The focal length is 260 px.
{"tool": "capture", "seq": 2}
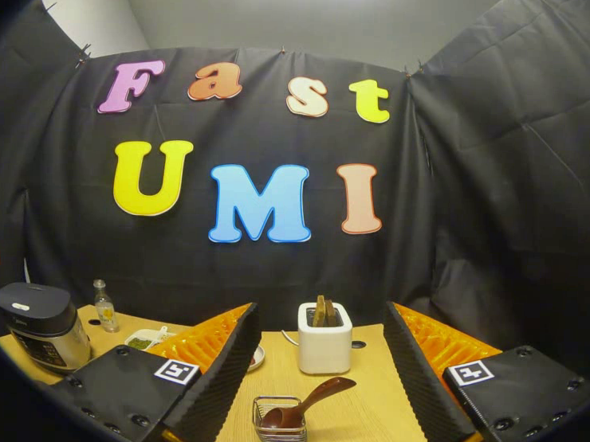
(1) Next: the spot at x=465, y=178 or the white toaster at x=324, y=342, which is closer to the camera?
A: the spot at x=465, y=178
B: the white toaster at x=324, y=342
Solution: B
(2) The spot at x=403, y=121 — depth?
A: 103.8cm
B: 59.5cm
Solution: A
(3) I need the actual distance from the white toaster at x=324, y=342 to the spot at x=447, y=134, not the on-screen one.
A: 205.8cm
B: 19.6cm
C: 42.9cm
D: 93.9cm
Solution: D
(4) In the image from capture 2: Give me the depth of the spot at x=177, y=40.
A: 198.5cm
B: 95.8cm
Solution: A
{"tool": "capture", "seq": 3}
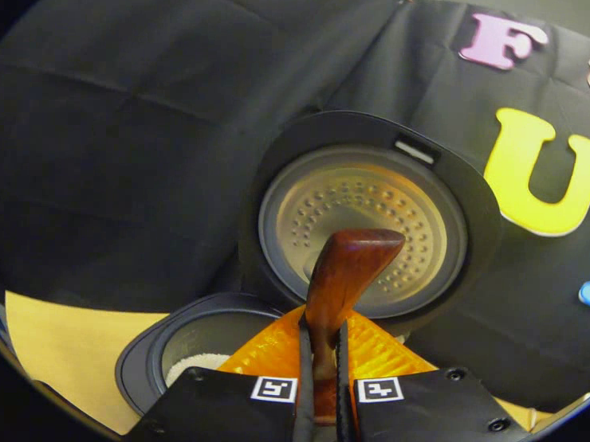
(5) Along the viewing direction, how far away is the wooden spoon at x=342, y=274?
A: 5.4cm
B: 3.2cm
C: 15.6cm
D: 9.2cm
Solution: D
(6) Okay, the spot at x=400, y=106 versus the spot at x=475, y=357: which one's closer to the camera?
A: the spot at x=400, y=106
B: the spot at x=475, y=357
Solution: B
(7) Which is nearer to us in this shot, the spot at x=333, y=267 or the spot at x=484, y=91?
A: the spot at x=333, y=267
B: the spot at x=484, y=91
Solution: A
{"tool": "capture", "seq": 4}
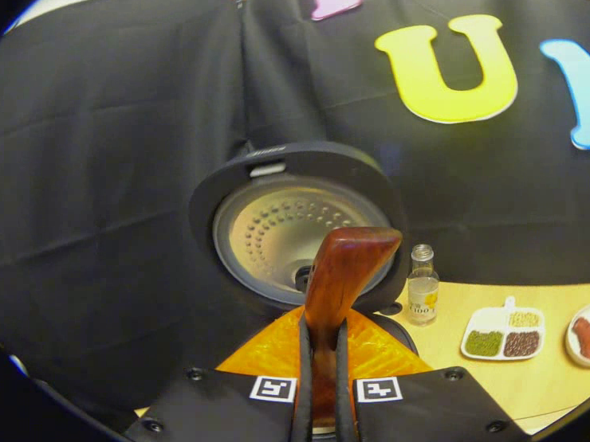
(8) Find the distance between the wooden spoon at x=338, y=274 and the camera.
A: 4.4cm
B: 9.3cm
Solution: B
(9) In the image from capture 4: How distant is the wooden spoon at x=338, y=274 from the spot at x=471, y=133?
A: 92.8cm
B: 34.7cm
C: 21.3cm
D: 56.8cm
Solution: D
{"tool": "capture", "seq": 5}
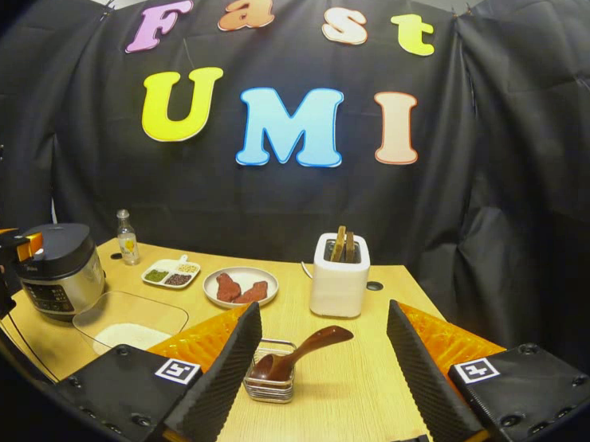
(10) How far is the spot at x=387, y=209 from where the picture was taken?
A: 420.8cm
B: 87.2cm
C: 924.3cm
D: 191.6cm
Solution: B
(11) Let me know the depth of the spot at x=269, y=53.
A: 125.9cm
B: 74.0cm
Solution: B
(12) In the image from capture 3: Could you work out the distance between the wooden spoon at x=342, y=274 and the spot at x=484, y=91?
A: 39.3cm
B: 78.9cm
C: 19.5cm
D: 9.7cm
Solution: B
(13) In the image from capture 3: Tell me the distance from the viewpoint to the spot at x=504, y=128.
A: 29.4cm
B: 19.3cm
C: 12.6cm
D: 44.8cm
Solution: D
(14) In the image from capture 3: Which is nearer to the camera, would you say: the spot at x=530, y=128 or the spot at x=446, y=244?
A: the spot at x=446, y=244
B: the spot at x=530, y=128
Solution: A
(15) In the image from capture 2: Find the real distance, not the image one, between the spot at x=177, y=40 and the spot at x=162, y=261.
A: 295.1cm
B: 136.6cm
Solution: A
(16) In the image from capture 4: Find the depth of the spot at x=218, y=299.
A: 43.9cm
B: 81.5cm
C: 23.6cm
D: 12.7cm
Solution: B
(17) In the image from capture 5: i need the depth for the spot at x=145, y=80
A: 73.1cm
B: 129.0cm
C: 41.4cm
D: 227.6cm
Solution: A
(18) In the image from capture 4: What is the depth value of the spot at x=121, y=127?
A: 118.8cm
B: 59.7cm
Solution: B
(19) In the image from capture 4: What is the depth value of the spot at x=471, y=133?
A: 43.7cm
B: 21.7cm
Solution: A
